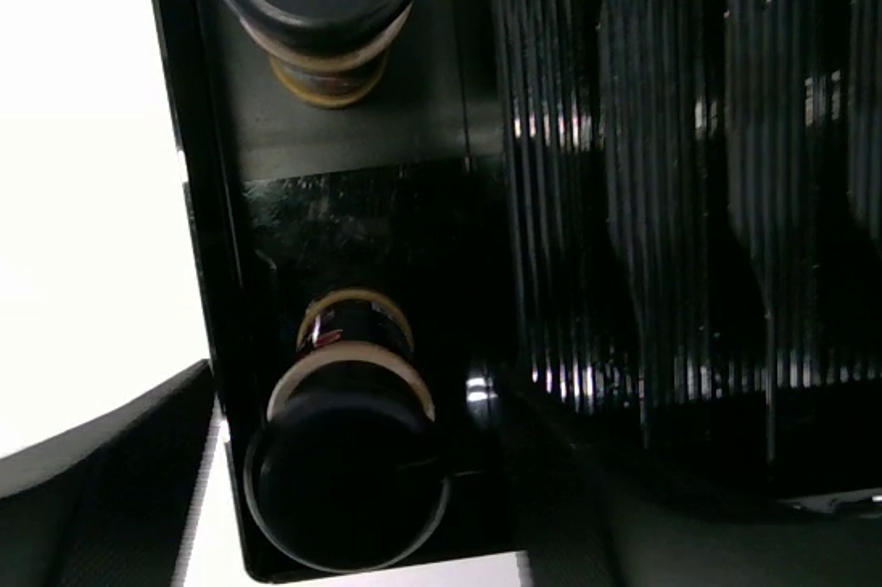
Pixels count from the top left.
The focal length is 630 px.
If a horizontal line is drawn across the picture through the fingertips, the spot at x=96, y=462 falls below it.
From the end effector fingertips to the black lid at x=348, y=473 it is 0.040 m.
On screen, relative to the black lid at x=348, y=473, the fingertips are higher.
